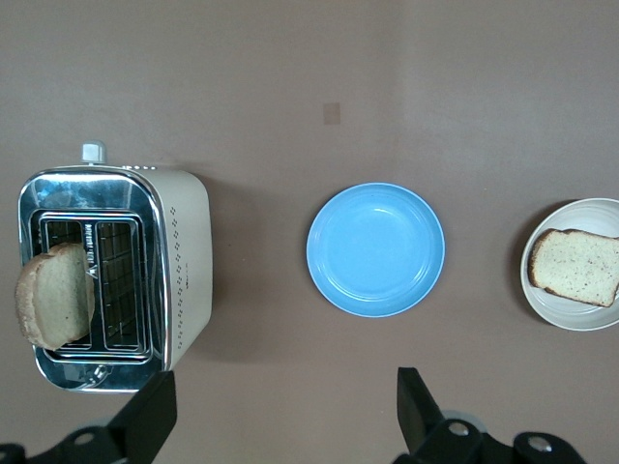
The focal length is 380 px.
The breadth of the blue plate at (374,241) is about 19.9 cm.
